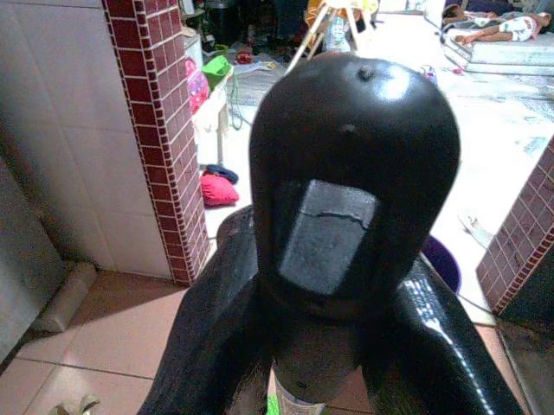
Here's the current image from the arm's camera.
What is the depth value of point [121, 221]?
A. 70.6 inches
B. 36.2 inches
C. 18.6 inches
B. 36.2 inches
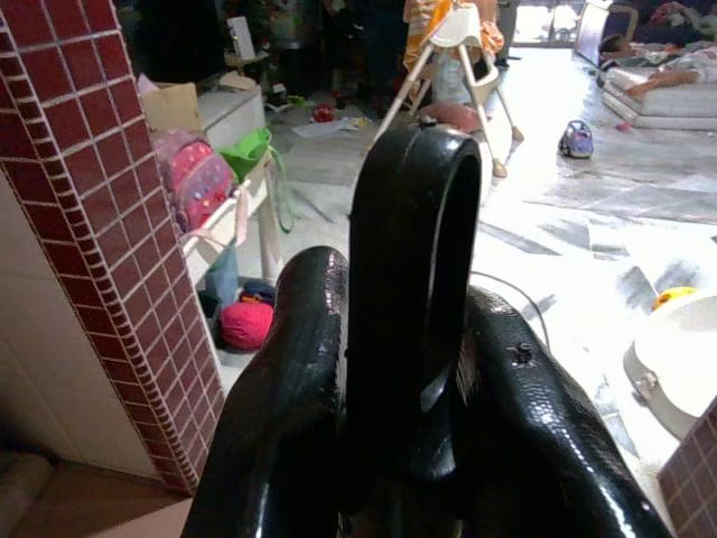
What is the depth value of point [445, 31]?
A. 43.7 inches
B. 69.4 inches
B. 69.4 inches
